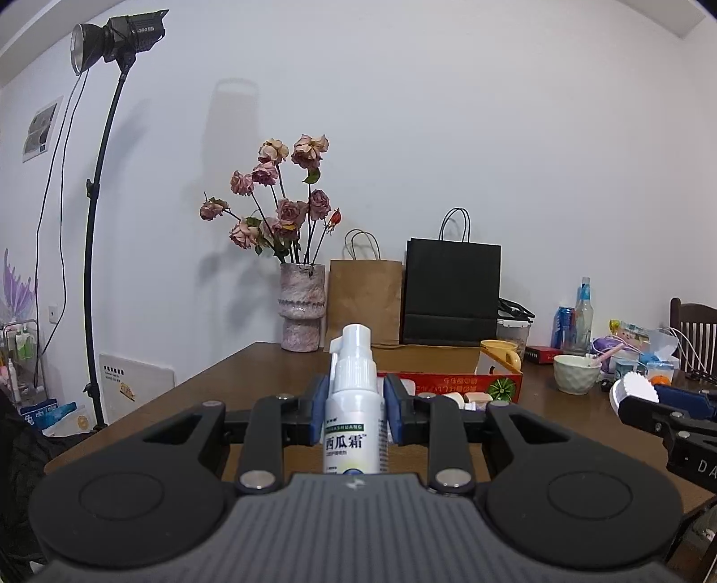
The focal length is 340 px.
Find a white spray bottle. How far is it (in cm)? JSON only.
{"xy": [354, 428], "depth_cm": 11.7}
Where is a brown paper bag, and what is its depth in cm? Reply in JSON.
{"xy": [364, 288], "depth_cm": 92.3}
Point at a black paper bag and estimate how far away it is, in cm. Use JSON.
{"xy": [451, 282], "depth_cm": 85.3}
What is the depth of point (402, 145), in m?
0.942
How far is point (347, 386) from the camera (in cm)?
13.1
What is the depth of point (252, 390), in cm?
58.8
